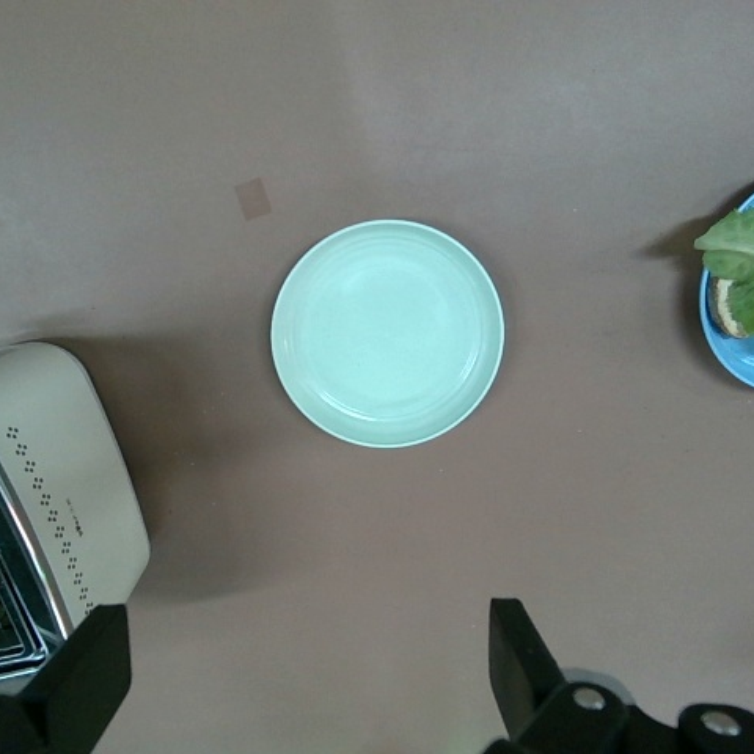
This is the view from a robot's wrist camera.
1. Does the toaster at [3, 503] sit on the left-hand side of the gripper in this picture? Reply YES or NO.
YES
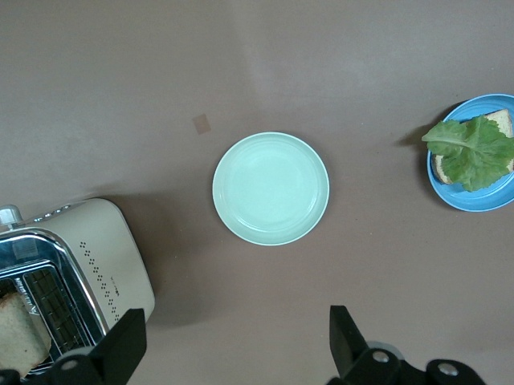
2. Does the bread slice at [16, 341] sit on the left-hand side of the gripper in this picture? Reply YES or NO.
YES
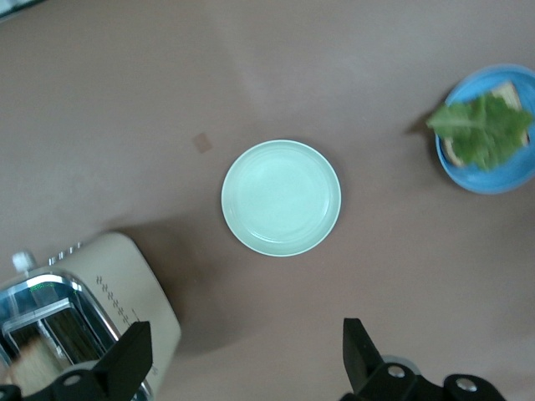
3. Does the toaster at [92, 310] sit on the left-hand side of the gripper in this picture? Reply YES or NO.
YES
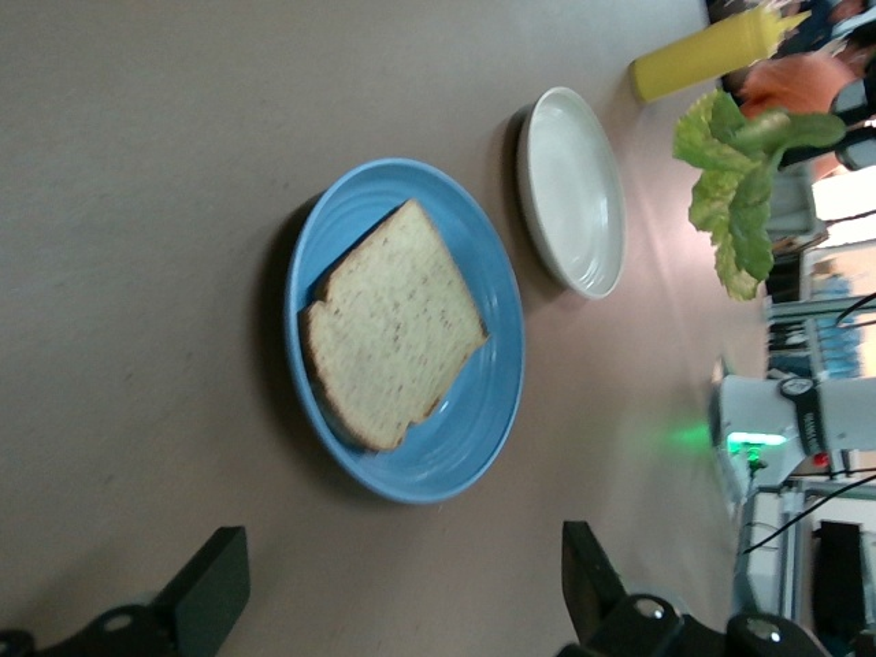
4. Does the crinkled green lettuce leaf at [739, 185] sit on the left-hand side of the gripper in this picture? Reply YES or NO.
NO
